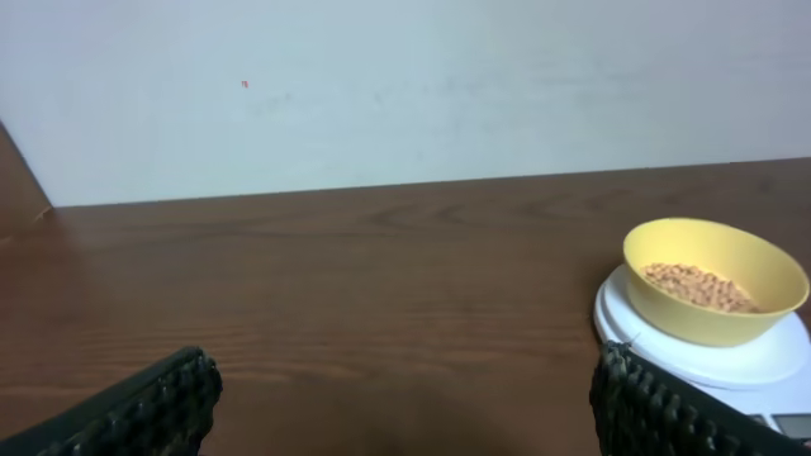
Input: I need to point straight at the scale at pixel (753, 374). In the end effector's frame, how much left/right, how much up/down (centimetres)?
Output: right: 24 centimetres / down: 14 centimetres
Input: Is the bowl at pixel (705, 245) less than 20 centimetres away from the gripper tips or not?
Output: no
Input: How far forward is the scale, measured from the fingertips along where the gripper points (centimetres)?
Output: 14 centimetres
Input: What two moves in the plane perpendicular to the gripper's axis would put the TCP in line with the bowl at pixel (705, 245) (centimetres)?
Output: right: 26 centimetres / down: 10 centimetres
